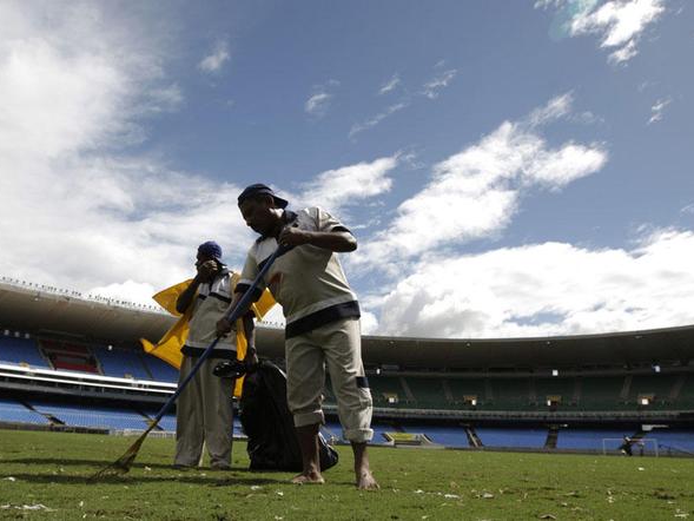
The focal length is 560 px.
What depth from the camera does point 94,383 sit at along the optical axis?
1275 inches

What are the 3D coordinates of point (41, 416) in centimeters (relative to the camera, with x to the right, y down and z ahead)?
(-1563, 800, 2820)

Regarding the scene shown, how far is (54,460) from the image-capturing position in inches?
181

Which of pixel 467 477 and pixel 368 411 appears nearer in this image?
pixel 368 411

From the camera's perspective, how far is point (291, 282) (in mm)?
3619

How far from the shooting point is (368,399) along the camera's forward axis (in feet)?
11.2

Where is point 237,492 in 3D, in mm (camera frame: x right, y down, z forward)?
(-536, 1130, 2727)

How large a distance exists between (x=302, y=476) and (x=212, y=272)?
7.85 feet

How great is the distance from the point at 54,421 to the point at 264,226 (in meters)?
29.4

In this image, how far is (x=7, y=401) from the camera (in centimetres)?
3070

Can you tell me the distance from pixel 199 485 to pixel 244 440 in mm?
19940

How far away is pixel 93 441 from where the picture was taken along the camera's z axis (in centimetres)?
1115

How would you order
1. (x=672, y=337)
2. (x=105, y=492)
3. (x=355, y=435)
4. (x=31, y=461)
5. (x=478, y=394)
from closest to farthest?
1. (x=105, y=492)
2. (x=355, y=435)
3. (x=31, y=461)
4. (x=672, y=337)
5. (x=478, y=394)

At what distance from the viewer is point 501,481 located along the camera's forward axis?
174 inches

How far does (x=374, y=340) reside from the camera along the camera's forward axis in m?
38.3

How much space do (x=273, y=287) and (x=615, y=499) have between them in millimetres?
2378

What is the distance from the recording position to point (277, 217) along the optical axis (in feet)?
12.9

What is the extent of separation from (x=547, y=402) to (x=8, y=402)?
33.5 m

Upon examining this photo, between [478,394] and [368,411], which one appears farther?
[478,394]

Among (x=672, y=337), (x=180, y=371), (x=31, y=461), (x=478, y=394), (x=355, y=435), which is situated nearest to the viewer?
(x=355, y=435)

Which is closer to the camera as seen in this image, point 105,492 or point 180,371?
point 105,492

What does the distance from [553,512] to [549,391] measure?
4049 centimetres

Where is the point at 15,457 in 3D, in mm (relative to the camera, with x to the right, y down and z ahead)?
(-2759, 1646, 4579)
